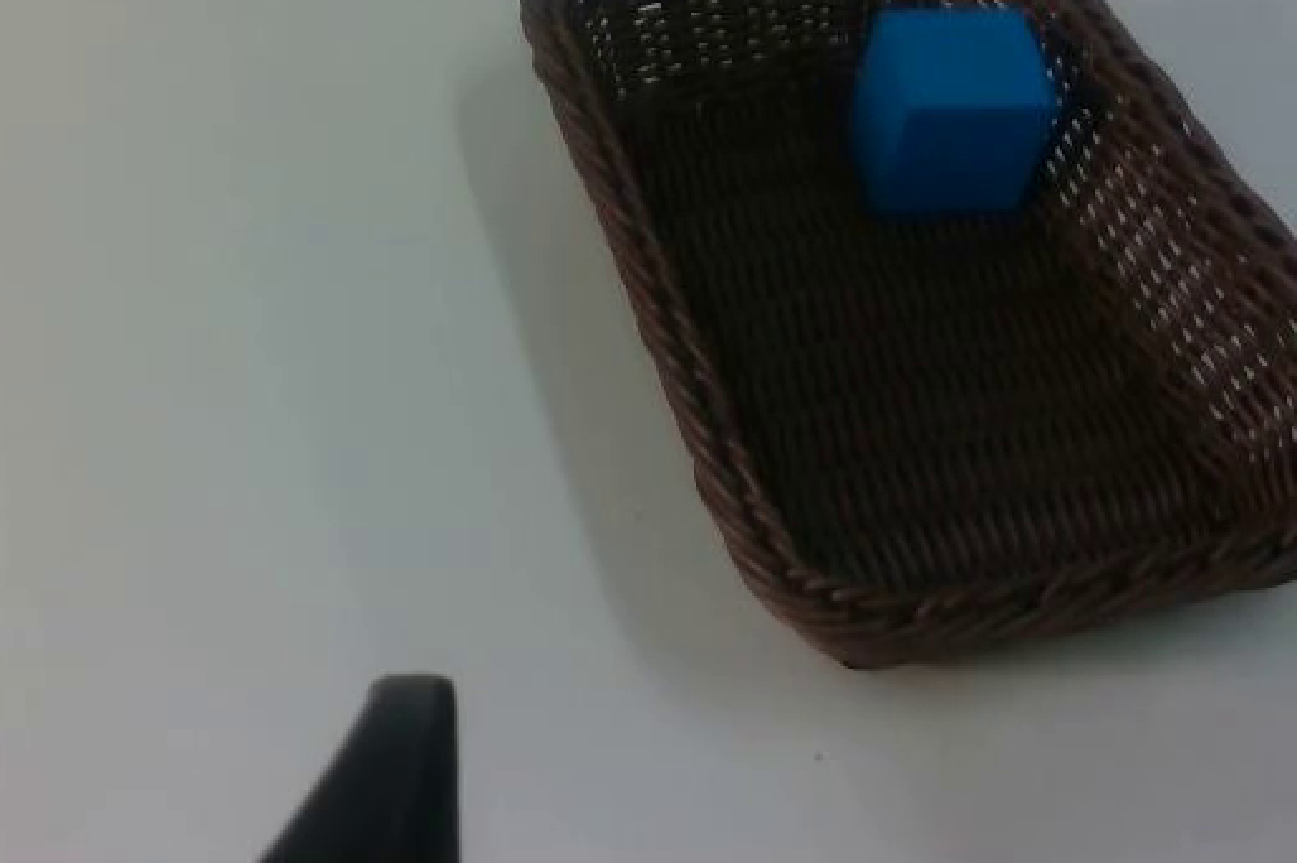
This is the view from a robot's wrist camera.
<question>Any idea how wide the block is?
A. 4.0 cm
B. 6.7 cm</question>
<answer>B</answer>
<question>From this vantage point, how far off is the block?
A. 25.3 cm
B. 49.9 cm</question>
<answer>B</answer>
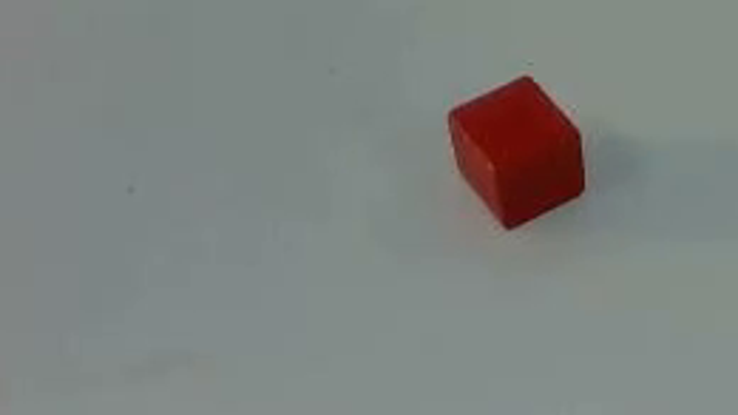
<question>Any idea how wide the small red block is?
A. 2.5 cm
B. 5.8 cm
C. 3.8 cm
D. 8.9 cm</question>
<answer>C</answer>
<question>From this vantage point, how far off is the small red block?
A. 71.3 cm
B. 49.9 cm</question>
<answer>B</answer>
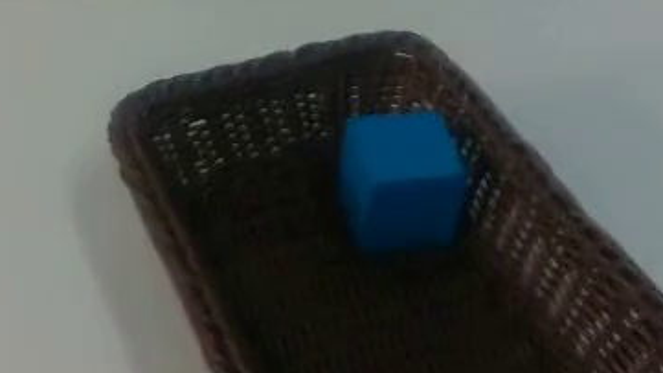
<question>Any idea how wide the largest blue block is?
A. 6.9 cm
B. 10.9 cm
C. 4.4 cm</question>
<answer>A</answer>
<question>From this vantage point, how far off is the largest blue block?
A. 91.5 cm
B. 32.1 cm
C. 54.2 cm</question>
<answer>C</answer>
